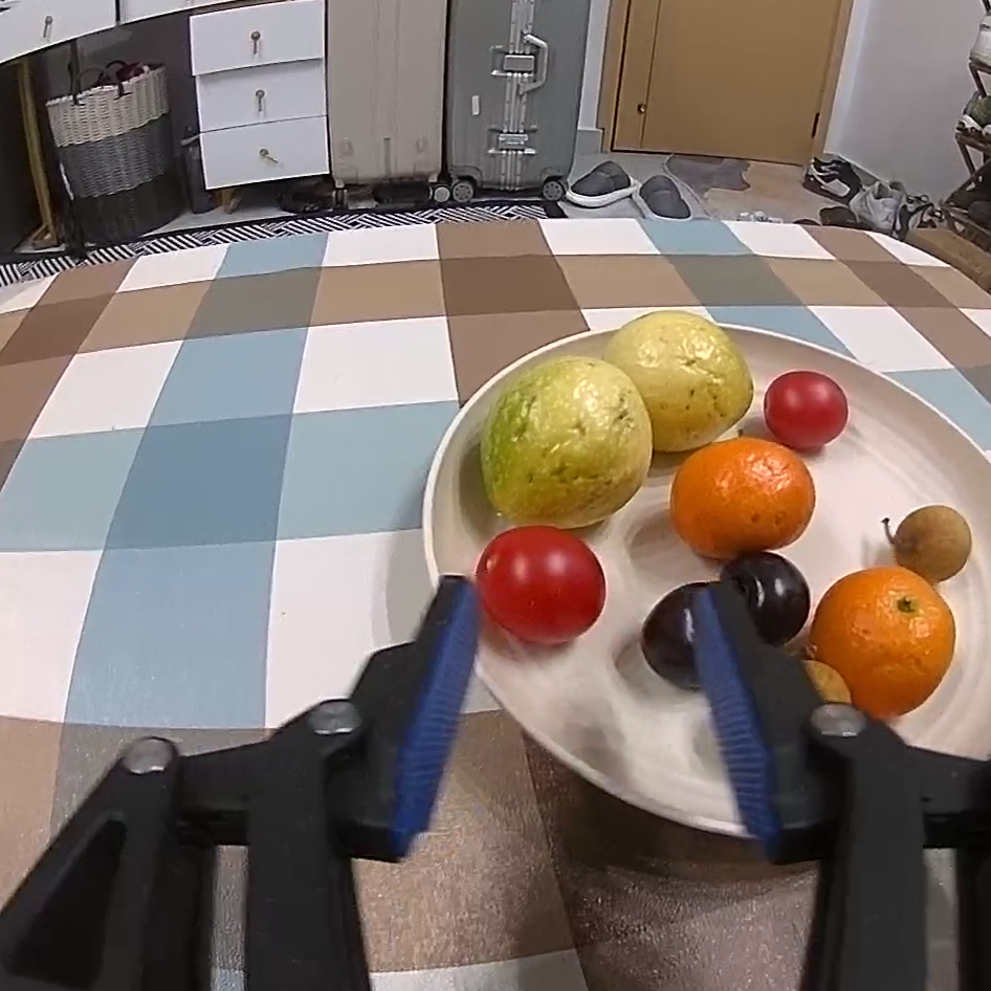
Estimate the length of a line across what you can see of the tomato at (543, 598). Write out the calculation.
Physical span ≈ 3.0 cm
Endpoints: (529, 526), (553, 647)
Span in pixels = √((553 - 529)² + (647 - 526)²) = 123 px
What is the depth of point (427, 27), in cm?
130.2
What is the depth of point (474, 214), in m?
1.533
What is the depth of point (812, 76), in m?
2.088
